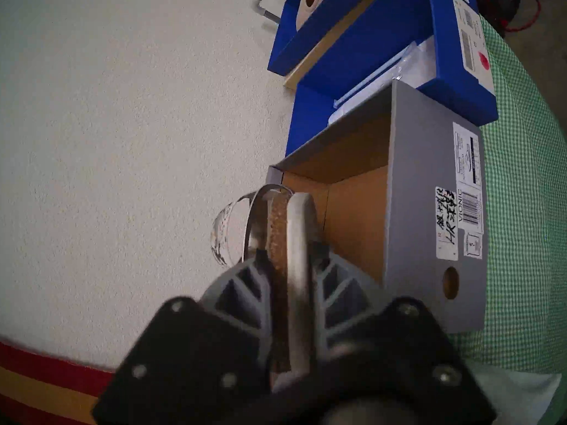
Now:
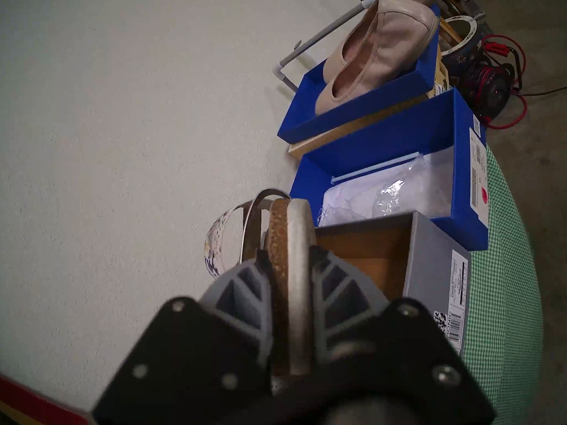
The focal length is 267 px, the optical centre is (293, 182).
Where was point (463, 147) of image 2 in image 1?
[443, 9]
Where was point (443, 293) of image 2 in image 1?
[446, 169]
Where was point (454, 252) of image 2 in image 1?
[455, 125]
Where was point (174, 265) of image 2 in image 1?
[189, 215]
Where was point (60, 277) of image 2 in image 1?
[81, 243]
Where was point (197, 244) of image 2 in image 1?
[208, 192]
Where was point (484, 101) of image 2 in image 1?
[496, 4]
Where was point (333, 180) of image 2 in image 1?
[335, 103]
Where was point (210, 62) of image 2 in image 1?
[185, 14]
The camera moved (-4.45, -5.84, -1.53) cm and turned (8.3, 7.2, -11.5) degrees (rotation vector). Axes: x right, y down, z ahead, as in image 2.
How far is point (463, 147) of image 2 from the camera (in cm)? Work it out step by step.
Same point in image 1: (443, 9)
Lens distortion: too large to triangulate
Depth ≈ 26.0 cm
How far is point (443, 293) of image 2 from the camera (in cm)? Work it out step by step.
Same point in image 1: (446, 169)
Lens distortion: too large to triangulate
Depth ≈ 22.0 cm
